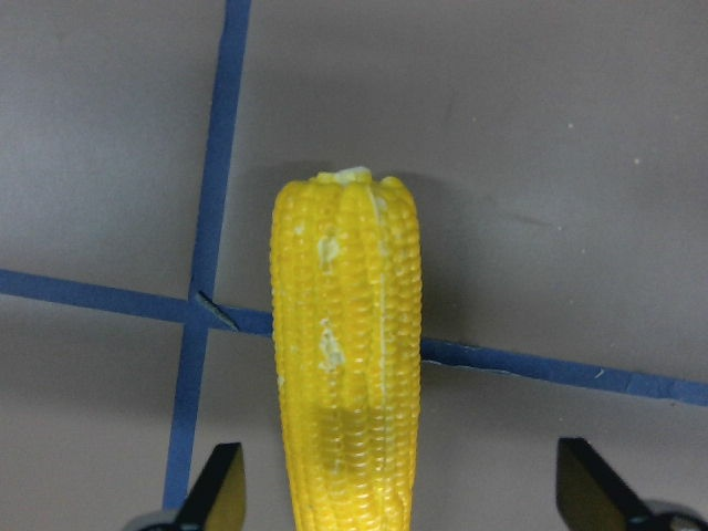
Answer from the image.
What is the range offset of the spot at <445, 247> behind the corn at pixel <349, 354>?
3.2 cm.
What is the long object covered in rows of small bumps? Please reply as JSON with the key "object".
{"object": "ear of corn"}
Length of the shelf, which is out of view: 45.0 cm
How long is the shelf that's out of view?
The shelf is given as 45.0 cm long.
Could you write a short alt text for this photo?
A yellow ear of corn lies across blue tape lines on a grey surface, with gripper tips at the bottom edge.
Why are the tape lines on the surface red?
They're blue, not red.
